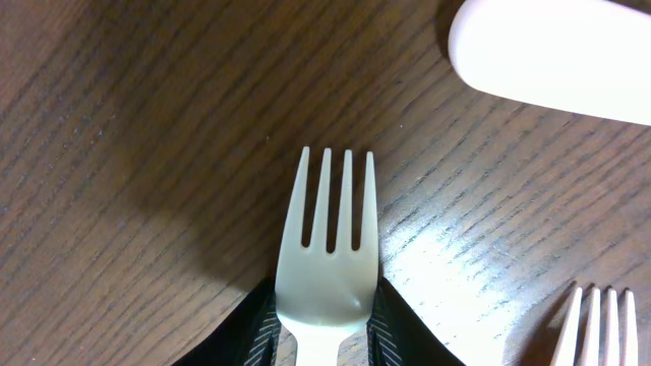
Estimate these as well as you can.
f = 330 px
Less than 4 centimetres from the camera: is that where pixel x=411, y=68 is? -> Nope
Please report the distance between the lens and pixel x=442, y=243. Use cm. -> The camera is 8.9 centimetres from pixel x=442, y=243.
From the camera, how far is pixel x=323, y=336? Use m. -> The camera is 0.088 metres from pixel x=323, y=336.
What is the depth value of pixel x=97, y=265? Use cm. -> Maybe 9.4 centimetres.
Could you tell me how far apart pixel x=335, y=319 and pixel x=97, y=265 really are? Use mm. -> approx 70 millimetres
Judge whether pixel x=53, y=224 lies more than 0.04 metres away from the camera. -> Yep
